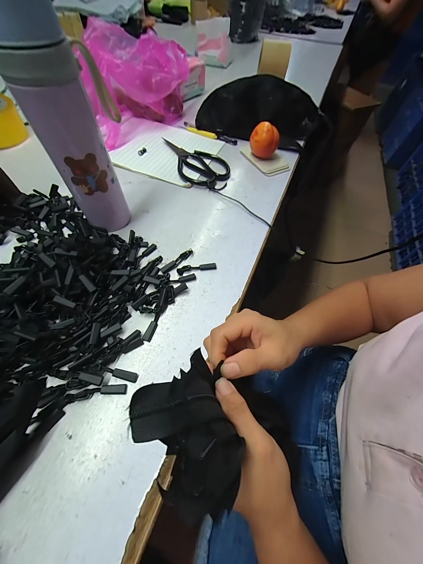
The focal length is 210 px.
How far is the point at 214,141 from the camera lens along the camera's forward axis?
0.48 m

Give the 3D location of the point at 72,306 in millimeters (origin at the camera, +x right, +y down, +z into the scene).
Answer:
(-159, 28, 238)

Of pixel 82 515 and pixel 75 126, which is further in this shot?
pixel 75 126

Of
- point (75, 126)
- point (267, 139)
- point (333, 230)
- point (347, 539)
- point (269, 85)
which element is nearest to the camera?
point (347, 539)

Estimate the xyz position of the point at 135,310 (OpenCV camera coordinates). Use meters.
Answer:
(-0.095, 0.036, 0.261)

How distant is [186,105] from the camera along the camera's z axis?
57.3 centimetres

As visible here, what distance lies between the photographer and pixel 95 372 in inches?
8.45

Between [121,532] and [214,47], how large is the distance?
44.63 inches

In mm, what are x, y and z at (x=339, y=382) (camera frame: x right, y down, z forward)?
(172, 135, 280)

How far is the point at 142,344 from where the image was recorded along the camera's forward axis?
24.2cm

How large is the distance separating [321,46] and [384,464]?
1626 millimetres

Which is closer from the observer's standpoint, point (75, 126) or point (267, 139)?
point (75, 126)

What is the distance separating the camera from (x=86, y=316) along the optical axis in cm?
23.1

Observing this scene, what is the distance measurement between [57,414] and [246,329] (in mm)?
200

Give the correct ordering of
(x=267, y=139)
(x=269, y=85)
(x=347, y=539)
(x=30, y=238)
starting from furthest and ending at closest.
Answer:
(x=269, y=85), (x=267, y=139), (x=30, y=238), (x=347, y=539)

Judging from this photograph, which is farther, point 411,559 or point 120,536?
point 120,536

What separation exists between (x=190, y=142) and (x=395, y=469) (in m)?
0.58

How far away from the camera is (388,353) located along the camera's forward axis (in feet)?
0.65

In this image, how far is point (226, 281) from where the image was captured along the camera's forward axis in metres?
0.29

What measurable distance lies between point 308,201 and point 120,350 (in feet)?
5.72

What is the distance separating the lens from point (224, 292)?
0.924 ft

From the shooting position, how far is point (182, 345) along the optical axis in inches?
9.55
